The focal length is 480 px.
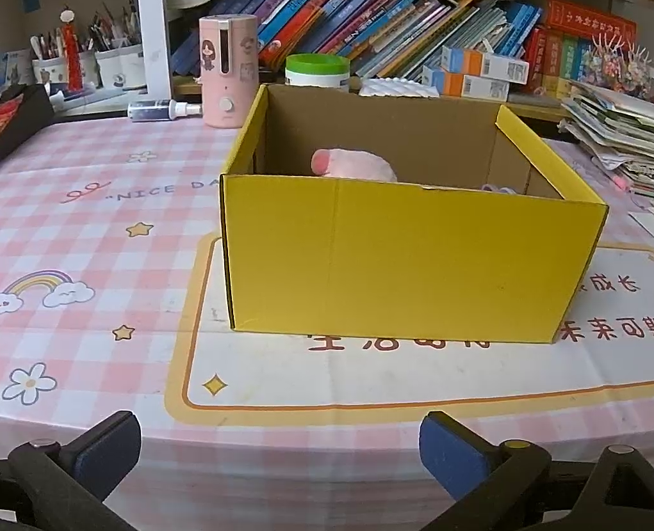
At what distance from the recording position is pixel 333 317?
1.066 ft

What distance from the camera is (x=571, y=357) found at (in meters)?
0.333

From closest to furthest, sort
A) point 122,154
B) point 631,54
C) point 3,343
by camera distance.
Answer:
point 3,343 < point 122,154 < point 631,54

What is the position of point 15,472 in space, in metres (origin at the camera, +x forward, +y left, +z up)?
(0.069, 0.057, -0.038)

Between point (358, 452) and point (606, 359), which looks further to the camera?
point (606, 359)

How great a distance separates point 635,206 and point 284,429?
0.597 metres

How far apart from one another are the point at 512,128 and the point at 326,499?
0.362 m

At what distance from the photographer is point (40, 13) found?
0.857 m

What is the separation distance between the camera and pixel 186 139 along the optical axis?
642 millimetres

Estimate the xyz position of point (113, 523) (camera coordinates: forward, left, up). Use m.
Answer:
(0.058, 0.031, -0.038)

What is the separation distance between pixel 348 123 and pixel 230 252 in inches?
9.01

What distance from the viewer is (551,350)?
33.8 centimetres

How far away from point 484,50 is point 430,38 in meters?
0.105

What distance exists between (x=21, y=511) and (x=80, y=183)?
1.763 feet

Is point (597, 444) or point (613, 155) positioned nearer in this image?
point (597, 444)

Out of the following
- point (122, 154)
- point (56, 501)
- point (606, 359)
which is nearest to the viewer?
point (56, 501)

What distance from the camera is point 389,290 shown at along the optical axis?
1.021 feet

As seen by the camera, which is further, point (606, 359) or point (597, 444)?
point (606, 359)

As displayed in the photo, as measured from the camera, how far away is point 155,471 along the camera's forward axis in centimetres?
26.7

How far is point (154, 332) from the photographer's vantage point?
326 millimetres

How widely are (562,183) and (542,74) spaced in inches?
26.20

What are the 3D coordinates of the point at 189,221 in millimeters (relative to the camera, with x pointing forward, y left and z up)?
(456, 134, 45)

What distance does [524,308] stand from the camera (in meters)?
0.321
